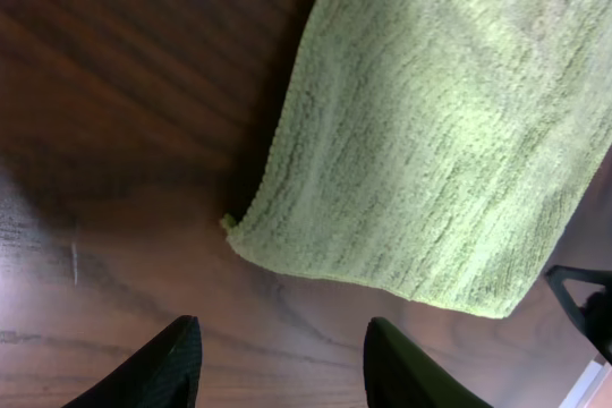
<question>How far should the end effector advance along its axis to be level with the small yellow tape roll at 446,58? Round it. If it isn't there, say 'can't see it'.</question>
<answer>can't see it</answer>
<question>Find a green cloth. Give the pixel, then the depth in centimetres. If it isn't there, say 'can't see it'.</question>
<answer>447,147, 18 centimeters</answer>
